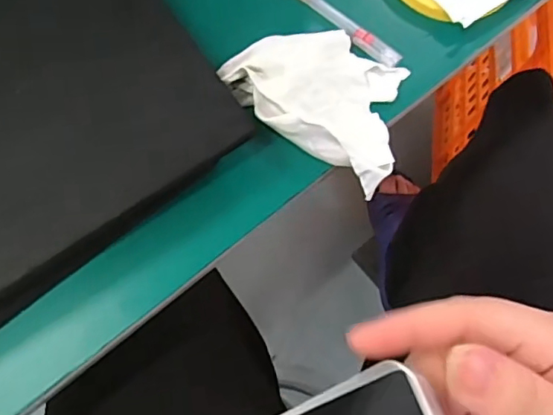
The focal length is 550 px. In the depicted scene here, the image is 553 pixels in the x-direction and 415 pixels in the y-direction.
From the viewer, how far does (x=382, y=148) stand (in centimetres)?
33.4

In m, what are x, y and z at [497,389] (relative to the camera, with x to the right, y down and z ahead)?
(0.072, 0.059, 0.186)

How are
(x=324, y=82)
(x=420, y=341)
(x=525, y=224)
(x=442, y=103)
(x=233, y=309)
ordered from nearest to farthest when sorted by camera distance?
(x=420, y=341) < (x=324, y=82) < (x=525, y=224) < (x=233, y=309) < (x=442, y=103)

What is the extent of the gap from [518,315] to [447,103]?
2.647ft

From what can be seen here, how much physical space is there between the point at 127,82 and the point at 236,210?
0.097 meters

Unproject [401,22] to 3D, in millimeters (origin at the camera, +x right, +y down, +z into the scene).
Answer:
(82, -122, 359)

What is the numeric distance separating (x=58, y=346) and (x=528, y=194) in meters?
0.350

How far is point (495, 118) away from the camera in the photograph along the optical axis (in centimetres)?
50.2

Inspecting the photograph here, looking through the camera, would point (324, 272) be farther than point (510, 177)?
Yes

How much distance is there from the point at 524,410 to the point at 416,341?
0.130 feet

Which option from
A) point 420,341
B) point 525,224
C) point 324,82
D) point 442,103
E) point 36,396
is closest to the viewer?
point 420,341

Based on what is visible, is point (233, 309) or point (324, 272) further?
point (324, 272)

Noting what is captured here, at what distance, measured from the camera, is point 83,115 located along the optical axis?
0.992 feet

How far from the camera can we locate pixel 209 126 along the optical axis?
0.292 metres

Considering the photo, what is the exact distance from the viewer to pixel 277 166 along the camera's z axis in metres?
0.328

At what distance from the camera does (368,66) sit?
341mm

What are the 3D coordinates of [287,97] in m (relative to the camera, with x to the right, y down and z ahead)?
(0.006, -0.065, 0.320)

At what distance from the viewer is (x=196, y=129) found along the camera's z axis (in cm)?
29.2

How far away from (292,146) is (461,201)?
0.187 m

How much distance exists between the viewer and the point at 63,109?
0.304 metres

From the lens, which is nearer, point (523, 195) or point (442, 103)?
point (523, 195)

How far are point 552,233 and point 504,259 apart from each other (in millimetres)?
42

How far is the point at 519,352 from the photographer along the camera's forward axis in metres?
0.207
